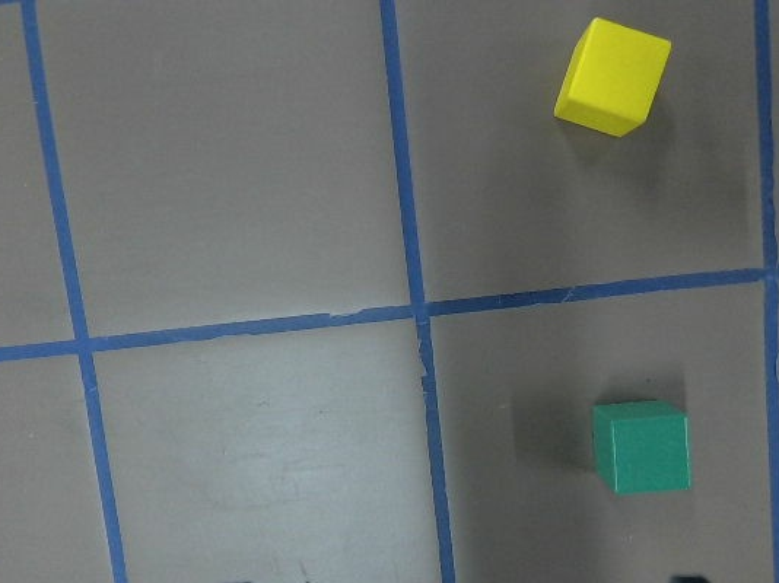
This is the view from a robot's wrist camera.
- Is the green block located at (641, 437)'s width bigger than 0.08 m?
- No
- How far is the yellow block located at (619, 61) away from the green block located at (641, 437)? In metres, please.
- distance from the yellow block located at (619, 61) to the green block located at (641, 437) is roughly 0.227 m
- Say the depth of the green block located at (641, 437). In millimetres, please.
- The z-distance from the camera to the green block located at (641, 437) is 423 mm.
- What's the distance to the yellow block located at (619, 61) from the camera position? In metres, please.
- In this image, the depth of the yellow block located at (619, 61) is roughly 0.398 m.
